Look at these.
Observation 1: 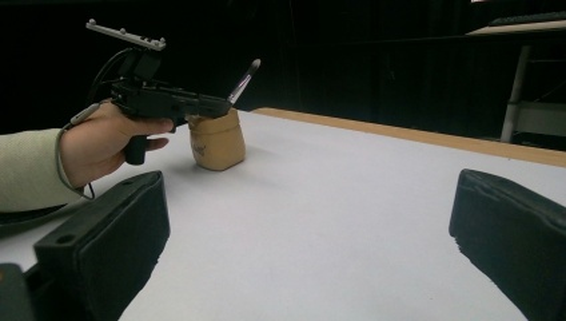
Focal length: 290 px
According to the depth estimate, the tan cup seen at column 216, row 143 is 0.40 m from the camera.
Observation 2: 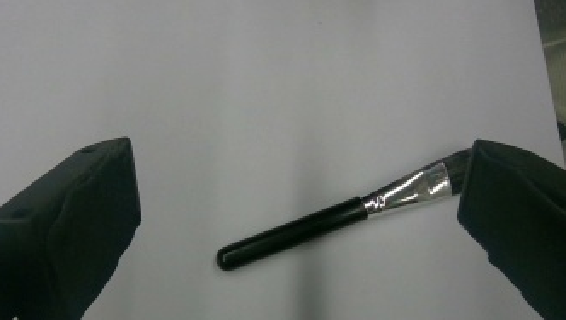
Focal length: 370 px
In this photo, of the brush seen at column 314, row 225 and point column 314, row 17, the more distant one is point column 314, row 17.
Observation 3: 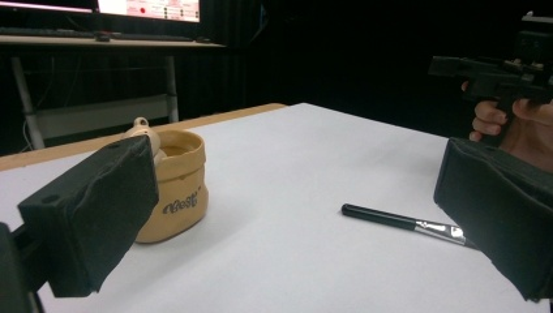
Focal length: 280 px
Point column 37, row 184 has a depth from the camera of 0.31 m.
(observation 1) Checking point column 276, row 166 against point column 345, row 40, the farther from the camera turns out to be point column 345, row 40.
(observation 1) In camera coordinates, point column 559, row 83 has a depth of 1.56 m.
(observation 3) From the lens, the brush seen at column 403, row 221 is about 0.29 m away.
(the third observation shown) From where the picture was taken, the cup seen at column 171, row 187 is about 0.23 m away.
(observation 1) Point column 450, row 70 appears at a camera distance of 1.82 m.
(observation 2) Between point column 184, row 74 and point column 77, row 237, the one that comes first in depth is point column 77, row 237.
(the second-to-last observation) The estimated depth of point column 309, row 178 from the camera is 0.19 m.
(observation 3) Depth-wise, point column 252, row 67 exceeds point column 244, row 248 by 1.26 m.
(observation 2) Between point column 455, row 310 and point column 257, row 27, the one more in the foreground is point column 455, row 310.
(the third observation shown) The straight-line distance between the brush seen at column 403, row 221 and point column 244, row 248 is 0.16 m.
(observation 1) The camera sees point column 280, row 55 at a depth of 1.49 m.
